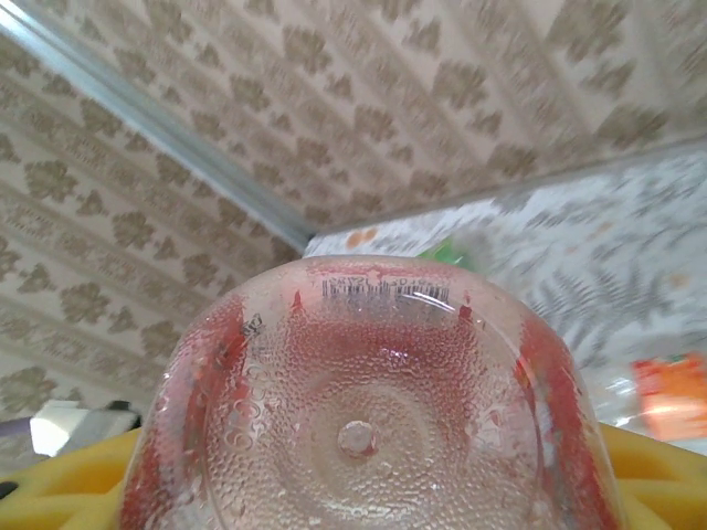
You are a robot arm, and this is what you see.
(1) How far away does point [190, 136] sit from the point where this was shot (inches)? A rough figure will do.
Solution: It's roughly 31 in from the lens.
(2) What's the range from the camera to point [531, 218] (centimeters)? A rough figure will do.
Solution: Looks like 53 cm.
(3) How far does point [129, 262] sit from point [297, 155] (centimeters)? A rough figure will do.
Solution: My estimate is 34 cm.
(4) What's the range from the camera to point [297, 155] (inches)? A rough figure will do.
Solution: It's 29 in away.
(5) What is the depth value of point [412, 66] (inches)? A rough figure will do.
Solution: Point [412, 66] sits about 20 in away.
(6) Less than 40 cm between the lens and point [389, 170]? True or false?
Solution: False.
